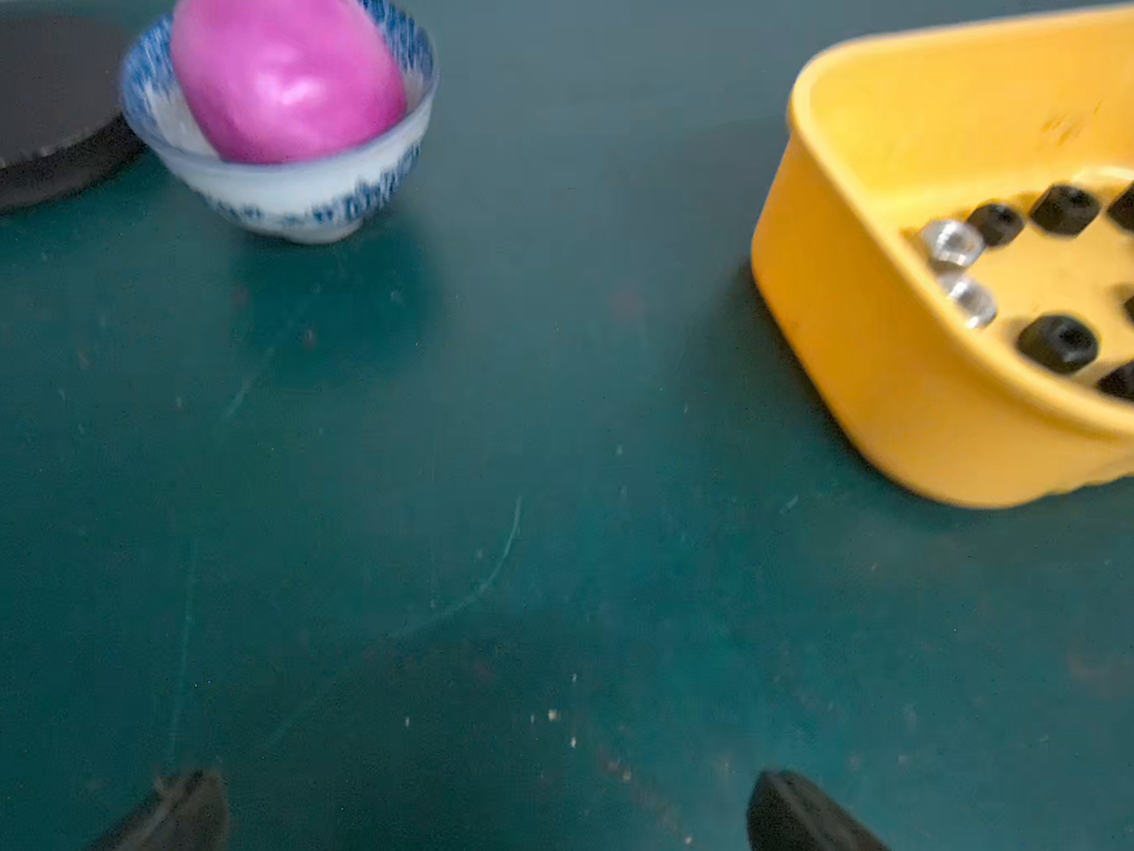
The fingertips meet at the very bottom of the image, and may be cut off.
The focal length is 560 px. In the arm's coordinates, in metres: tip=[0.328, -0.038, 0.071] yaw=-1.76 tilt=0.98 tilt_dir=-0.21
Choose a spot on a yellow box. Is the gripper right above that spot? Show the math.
Yellow box: at (944, 119)
Spot straight below the gripper: (481, 810)
Gap right in the picture ~ 0.196 m
Gap up in the picture ~ 0.238 m
Picture right, in the arm's axes = (cos(yaw), sin(yaw)) = (cos(-1.76), sin(-1.76)) = (-0.188, -0.982)
Picture up, in the arm's axes = (-sin(yaw), cos(yaw)) = (0.982, -0.188)
Move = gap right * picture right + gap up * picture up = 0.196 * (-0.188, -0.982) + 0.238 * (0.982, -0.188) = (0.197, -0.237) m
New position = tip + move = (0.328, -0.038) + (0.197, -0.237) = (0.525, -0.275) m
Distance to move = sqrt(0.197**2 + (-0.237)**2) = 0.308 m
Lined up (within 0.02 m)? 0.308 >= 0.02, so no
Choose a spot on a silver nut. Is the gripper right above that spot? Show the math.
Silver nut: at (950, 242)
Spot straight below the gripper: (481, 810)
Gap right in the picture ~ 0.200 m
Gap up in the picture ~ 0.198 m
Picture right, in the arm's axes = (cos(yaw), sin(yaw)) = (cos(-1.76), sin(-1.76)) = (-0.188, -0.982)
Picture up, in the arm's axes = (-sin(yaw), cos(yaw)) = (0.982, -0.188)
Move = gap right * picture right + gap up * picture up = 0.200 * (-0.188, -0.982) + 0.198 * (0.982, -0.188) = (0.157, -0.234) m
New position = tip + move = (0.328, -0.038) + (0.157, -0.234) = (0.485, -0.272) m
Distance to move = sqrt(0.157**2 + (-0.234)**2) = 0.282 m
Lined up (within 0.02 m)? 0.282 >= 0.02, so no
